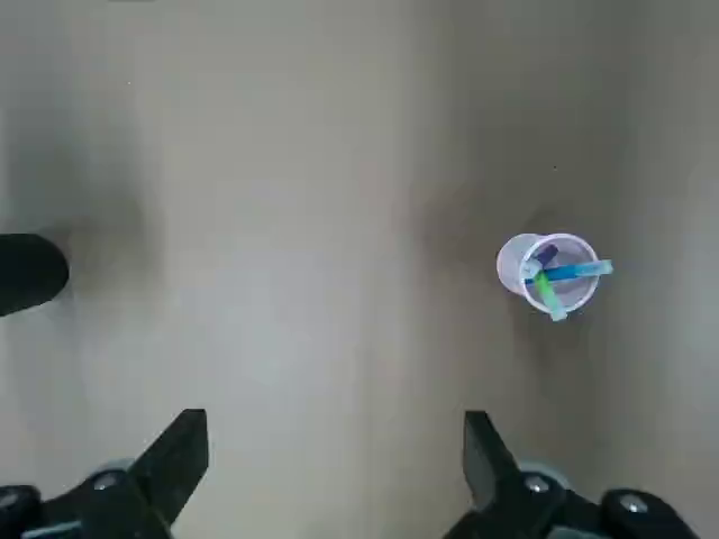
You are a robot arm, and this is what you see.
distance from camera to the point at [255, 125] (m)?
It's about 0.552 meters away.

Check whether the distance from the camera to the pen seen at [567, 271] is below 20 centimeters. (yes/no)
no

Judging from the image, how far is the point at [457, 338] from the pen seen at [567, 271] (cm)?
Somewhere around 16.9 centimeters.

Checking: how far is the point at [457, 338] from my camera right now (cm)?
Estimated at 59.4 centimeters.

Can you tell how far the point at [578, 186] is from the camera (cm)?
Approximately 56.7 centimeters.

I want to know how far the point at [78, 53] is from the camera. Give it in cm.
Close to 53.7 centimeters.

